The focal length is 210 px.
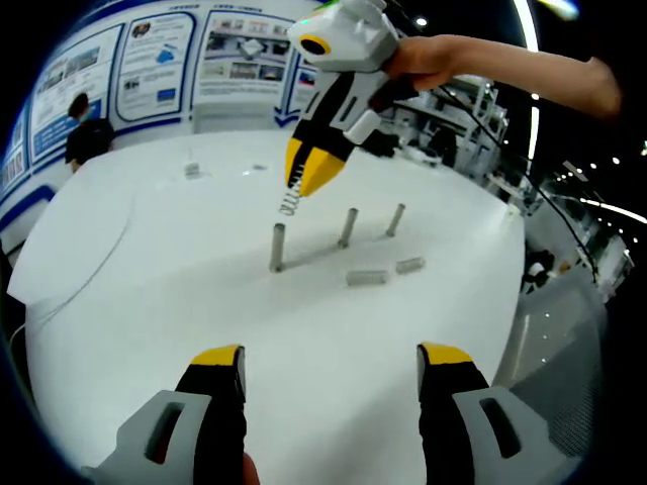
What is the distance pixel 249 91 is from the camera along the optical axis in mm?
1559

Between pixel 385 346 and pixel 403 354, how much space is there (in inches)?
0.82

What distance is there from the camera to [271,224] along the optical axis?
30.4cm

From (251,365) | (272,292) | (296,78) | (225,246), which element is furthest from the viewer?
(296,78)

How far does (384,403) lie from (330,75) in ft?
0.969

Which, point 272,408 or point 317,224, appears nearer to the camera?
point 272,408

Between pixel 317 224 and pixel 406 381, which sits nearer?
pixel 406 381

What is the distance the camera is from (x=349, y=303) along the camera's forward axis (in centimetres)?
22.1

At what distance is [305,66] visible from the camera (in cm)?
164.6

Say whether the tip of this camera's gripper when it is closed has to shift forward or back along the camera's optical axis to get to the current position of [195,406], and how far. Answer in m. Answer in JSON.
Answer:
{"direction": "back", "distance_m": 0.075}

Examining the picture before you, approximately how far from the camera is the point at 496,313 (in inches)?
9.80

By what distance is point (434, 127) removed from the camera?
2756 millimetres

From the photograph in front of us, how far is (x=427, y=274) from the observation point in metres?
0.291

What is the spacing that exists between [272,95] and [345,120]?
7.246ft

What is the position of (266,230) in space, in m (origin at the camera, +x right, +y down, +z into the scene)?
(-0.085, -0.023, 0.290)

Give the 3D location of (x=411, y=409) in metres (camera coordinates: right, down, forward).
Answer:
(0.073, 0.140, 0.135)

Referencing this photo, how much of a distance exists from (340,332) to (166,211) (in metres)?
0.317

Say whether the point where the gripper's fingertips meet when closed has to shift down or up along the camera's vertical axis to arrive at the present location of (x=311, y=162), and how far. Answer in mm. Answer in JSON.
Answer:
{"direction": "up", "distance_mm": 129}

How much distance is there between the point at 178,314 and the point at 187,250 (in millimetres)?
95

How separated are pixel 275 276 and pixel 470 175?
3.433 meters

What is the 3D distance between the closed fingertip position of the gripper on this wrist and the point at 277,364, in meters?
0.069

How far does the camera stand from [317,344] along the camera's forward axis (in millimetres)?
177

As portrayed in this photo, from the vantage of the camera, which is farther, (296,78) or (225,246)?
(296,78)

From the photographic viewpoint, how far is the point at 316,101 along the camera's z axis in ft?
0.544

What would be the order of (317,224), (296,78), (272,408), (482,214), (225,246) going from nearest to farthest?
(272,408) < (225,246) < (317,224) < (482,214) < (296,78)

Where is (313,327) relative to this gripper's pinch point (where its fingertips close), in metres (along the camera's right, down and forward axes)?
(-0.016, 0.016, 0.074)

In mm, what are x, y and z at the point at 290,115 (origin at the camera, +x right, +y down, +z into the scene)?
(-398, -1435, 1996)
